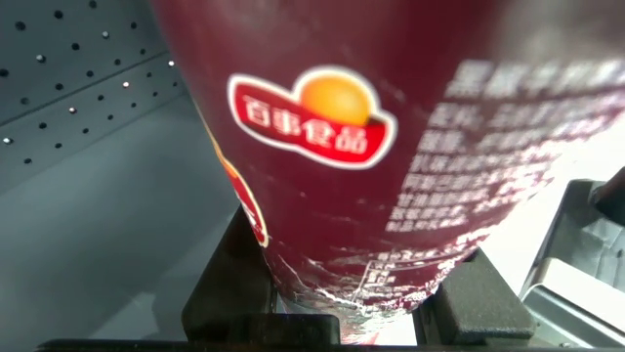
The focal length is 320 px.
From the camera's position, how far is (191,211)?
10.39 inches

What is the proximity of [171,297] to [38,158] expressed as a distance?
0.167 m

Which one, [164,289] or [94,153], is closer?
[164,289]

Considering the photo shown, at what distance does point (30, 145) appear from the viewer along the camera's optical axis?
0.253 meters

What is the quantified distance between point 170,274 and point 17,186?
0.148 metres

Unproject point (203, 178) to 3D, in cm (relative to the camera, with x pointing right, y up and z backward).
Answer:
(-9.7, 0.2, -28.6)

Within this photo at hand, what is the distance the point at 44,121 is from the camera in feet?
0.835

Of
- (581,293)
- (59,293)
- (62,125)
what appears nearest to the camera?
(59,293)

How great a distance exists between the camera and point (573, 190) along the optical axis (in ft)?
1.471

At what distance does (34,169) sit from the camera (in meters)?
0.261

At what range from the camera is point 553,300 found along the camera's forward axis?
0.355m

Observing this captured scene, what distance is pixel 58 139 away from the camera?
0.268 m

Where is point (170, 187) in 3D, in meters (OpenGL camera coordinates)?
(-0.122, -0.006, -0.274)

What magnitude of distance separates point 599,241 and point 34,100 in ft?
2.008

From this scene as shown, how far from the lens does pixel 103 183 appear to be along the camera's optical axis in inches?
10.49

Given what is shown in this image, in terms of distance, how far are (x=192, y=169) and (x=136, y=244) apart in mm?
82

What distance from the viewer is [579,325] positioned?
0.350 metres

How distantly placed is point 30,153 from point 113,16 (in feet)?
0.424

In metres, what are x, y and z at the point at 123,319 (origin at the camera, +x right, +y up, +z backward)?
(-0.122, -0.090, -0.205)

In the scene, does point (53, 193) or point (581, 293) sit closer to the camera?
point (53, 193)

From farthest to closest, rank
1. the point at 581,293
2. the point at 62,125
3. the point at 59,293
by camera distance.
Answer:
the point at 581,293 > the point at 62,125 > the point at 59,293

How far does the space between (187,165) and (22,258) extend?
5.17 inches

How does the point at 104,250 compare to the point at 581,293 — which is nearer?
the point at 104,250
